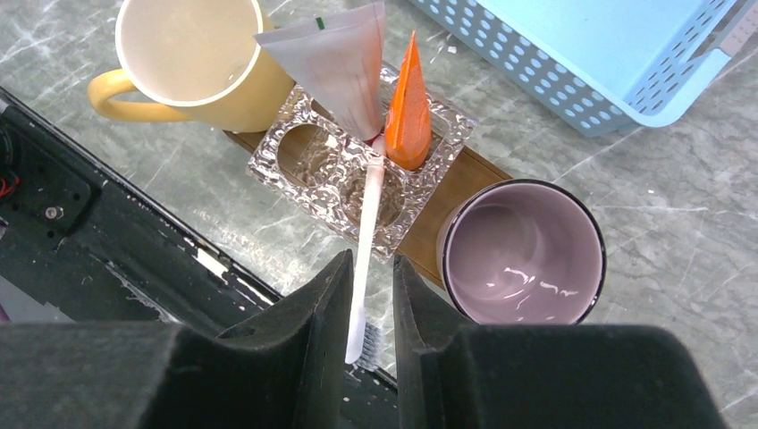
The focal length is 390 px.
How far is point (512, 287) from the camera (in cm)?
29.1
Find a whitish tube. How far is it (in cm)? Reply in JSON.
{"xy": [324, 49], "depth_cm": 15.4}
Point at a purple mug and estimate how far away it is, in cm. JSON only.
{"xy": [519, 239], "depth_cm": 29.4}
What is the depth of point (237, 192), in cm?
33.6
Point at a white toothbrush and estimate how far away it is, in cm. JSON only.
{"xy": [374, 169], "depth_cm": 22.0}
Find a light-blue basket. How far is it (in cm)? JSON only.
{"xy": [598, 54], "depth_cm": 31.7}
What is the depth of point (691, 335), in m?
0.314
